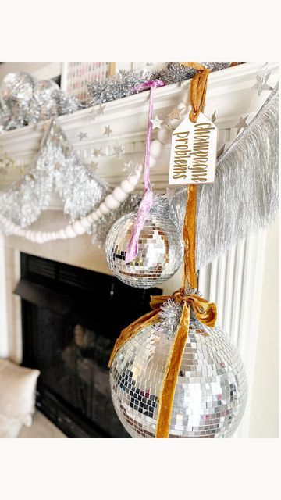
Distance from the lavender ribbon at (147, 180) to the large disco ball ornament at (194, 383), in centimetres? Return JSON.
Answer:
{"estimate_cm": 34}
Which is physically bigger? the gold velvet ribbon at (180, 294) or the white gift tag at (193, 152)
Return JSON.
Answer:
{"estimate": "gold velvet ribbon"}
Do you know how wide the large disco ball ornament at (194, 383) is, in centimetres? Return JSON.
Answer:
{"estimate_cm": 20}
What's the distance from my viewpoint to the lavender ribbon at (147, 180), in centimetres? Return JSON.
Answer:
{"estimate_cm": 67}
gripper aperture needed for the white gift tag at (193, 152), in centimetres? Return JSON.
Answer:
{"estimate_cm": 7}
If you measured the lavender ribbon at (147, 180) with a tape, what would you get along its longest side, in centimetres? Return JSON.
Answer:
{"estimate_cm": 30}
Find the depth of the white gift tag at (193, 152). In centimetres, please. Return JSON.
Answer:
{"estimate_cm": 61}
